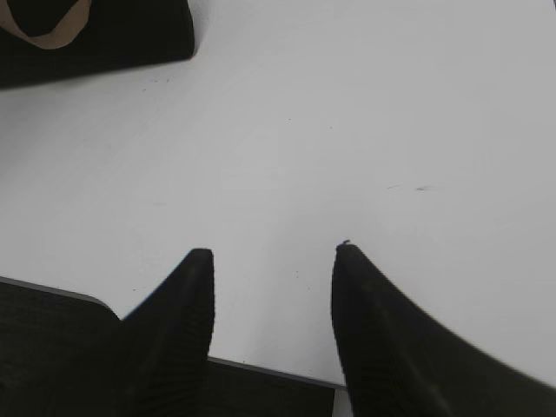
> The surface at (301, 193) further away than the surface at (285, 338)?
yes
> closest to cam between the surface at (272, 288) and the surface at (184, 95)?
the surface at (272, 288)
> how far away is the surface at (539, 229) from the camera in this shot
approximately 37.4 cm
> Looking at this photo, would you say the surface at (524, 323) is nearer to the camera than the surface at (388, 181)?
yes
